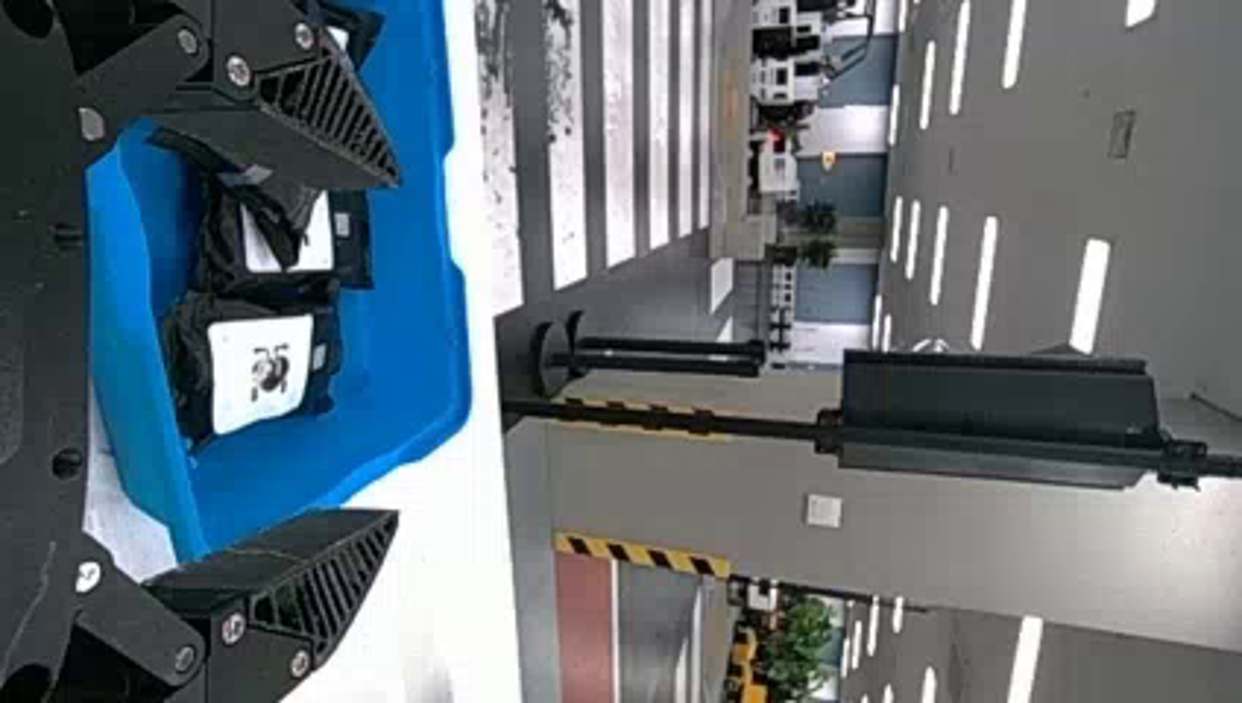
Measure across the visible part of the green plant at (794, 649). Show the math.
Actual span ≈ 98.4 cm
Opposite edges: (767, 645), (824, 655)
Span in pixels = √((824 - 767)² + (655 - 645)²) = 58 px
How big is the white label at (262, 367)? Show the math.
Actual span ≈ 5.5 cm
Opposite edges: (260, 319), (266, 418)
Span in pixels = √((266 - 260)² + (418 - 319)²) = 99 px
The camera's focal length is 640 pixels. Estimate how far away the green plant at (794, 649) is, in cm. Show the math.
Distance from the camera = focal length × actual span / span in pixels = 640 × 98.4 / 58 = 1085.8 cm
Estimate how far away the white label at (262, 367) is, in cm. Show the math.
Distance from the camera = focal length × actual span / span in pixels = 640 × 5.5 / 99 = 35.6 cm
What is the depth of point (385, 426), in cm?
43.2
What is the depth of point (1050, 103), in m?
4.615
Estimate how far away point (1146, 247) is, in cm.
318.4
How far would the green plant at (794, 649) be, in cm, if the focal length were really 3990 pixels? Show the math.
Distance from the camera = focal length × actual span / span in pixels = 3990 × 98.4 / 58 = 6769.2 cm
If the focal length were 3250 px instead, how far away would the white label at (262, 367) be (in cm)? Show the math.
Distance from the camera = focal length × actual span / span in pixels = 3250 × 5.5 / 99 = 180.6 cm
